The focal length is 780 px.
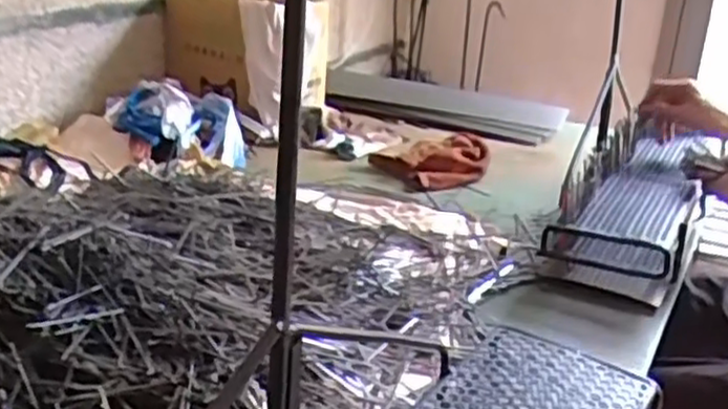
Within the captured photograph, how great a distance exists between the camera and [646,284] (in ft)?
3.113

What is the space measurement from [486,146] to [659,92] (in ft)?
1.045

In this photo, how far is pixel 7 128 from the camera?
138.1cm

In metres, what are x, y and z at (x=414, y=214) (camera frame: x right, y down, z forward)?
(0.077, 0.015, 1.185)

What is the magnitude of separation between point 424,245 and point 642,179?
34.4 centimetres

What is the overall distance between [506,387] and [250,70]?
1138mm

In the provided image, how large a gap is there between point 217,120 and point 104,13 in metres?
0.331

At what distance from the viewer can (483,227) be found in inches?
45.22

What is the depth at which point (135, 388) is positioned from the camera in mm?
636

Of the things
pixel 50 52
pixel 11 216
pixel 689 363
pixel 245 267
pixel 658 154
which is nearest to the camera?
pixel 11 216

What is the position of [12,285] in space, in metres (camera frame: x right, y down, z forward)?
(-0.306, 0.071, 0.677)

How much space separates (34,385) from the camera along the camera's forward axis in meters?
0.669

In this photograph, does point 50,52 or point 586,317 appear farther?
point 50,52

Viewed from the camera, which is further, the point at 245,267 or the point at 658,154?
the point at 658,154

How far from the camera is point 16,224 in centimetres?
74.0

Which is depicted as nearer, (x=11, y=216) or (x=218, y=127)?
(x=11, y=216)

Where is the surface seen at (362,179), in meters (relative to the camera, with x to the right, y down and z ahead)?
(-0.003, -0.043, 1.358)

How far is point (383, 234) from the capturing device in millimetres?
1102

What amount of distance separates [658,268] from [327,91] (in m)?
0.965

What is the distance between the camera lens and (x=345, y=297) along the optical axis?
2.946 feet

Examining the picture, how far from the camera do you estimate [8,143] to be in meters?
1.334

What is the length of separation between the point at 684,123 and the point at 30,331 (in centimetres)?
102.7

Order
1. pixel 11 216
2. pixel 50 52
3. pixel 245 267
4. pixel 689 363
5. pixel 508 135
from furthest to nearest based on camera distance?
pixel 508 135
pixel 50 52
pixel 689 363
pixel 245 267
pixel 11 216
